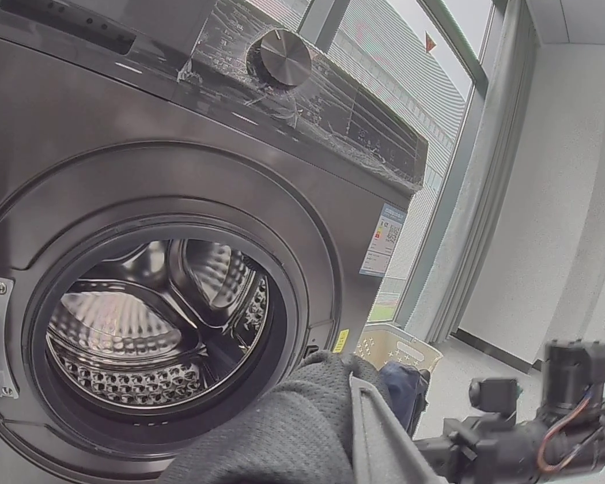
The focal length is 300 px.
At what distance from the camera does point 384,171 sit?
0.386 m

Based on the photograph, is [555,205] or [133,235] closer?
[133,235]

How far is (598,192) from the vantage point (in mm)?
1590

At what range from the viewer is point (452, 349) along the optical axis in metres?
1.991

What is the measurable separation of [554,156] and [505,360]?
1681 mm

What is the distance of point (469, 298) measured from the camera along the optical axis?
219.7cm

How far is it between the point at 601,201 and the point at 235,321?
8.472 ft

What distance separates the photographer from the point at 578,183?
5.513ft

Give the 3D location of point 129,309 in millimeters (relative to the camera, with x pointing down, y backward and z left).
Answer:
(133, -542, 339)

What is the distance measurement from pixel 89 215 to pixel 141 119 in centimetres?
9.2

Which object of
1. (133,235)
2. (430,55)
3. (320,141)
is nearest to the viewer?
(133,235)

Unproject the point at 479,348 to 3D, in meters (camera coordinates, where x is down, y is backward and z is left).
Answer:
(0.873, -2.078, -1.394)

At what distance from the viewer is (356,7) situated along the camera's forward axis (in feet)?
3.600

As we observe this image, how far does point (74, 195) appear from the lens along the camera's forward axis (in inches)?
8.47

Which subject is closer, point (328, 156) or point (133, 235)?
point (133, 235)

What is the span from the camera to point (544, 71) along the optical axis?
1.890 m

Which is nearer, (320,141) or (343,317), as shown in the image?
(320,141)

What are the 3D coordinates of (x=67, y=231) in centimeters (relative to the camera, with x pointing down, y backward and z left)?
(-0.7, -22.0, 19.9)

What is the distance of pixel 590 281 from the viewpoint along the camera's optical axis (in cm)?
160.1

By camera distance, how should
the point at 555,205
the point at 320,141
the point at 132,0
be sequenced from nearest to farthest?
the point at 132,0 → the point at 320,141 → the point at 555,205

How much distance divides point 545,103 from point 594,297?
1650 mm

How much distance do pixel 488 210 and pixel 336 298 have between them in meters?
2.014

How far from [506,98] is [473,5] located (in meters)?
0.743
